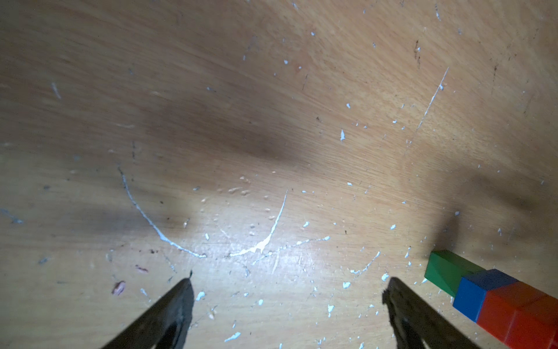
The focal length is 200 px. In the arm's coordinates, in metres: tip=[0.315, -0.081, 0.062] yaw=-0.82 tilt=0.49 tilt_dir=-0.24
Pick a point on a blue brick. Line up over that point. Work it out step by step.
Blue brick: at (477, 282)
Spot straight below the gripper: (255, 236)
Gap right in the picture ~ 0.195 m
Gap up in the picture ~ -0.061 m
Picture right, in the arm's axes = (cos(yaw), sin(yaw)) = (cos(-0.82), sin(-0.82)) = (0.682, -0.731)
Picture up, in the arm's axes = (-sin(yaw), cos(yaw)) = (0.731, 0.682)
Move = gap right * picture right + gap up * picture up = 0.195 * (0.682, -0.731) + (-0.061) * (0.731, 0.682) = (0.088, -0.184) m
Goal = tip + move = (0.315, -0.081) + (0.088, -0.184) = (0.403, -0.265) m
Distance to move = sqrt(0.088**2 + (-0.184)**2) = 0.204 m
Lined up before moving (within 0.02 m)? 0.204 >= 0.02, so no
